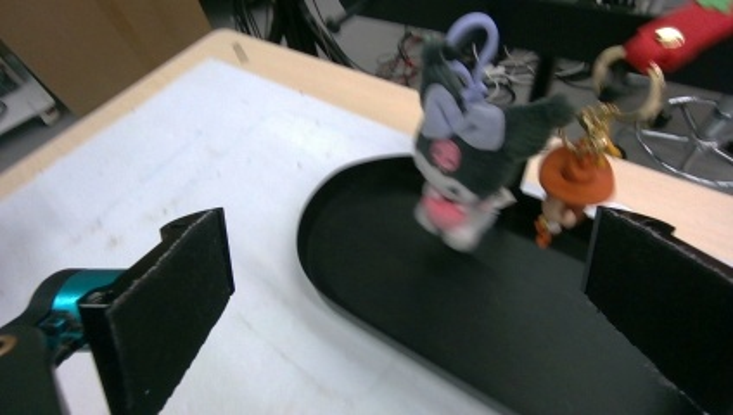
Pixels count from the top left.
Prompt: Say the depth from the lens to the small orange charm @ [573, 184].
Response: Around 18.9 centimeters.

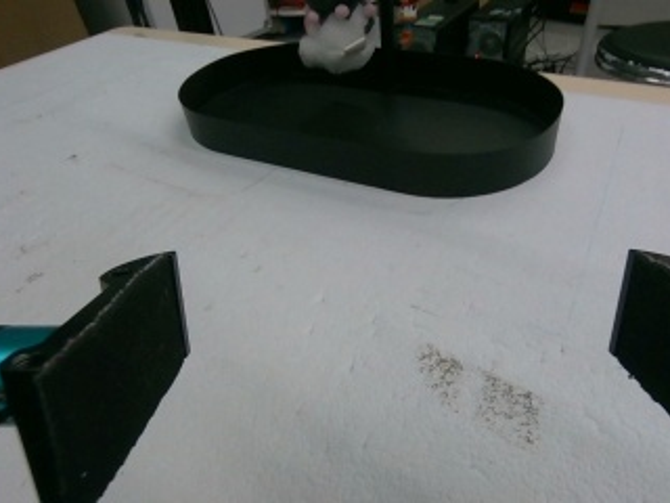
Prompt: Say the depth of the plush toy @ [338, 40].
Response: Around 34.6 centimeters.

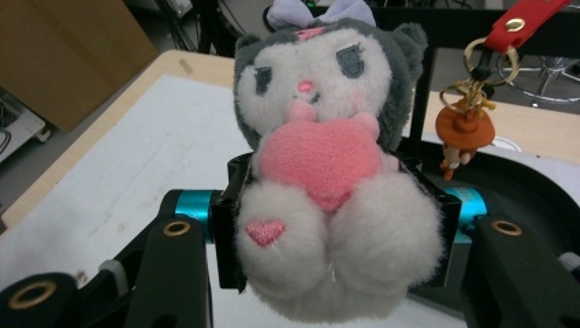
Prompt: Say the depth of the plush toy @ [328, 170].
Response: Around 6.7 centimeters.

